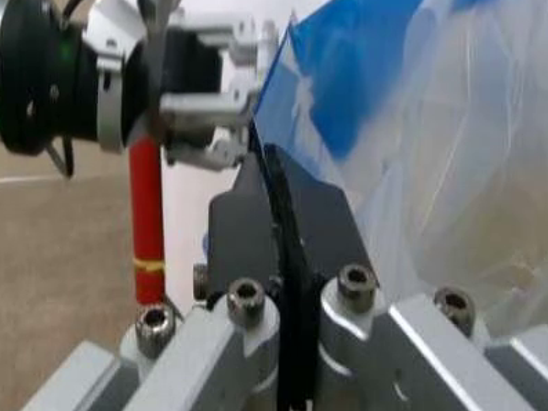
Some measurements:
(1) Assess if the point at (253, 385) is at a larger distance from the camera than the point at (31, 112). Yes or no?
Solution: No
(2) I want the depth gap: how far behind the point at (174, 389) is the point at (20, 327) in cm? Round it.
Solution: 94
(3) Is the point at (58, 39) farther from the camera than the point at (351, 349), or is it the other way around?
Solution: point at (58, 39)
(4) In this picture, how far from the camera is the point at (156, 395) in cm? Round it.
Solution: 6
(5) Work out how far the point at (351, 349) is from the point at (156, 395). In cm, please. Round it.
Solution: 4
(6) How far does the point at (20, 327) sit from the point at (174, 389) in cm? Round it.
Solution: 112
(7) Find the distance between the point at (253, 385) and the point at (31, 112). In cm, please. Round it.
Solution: 19
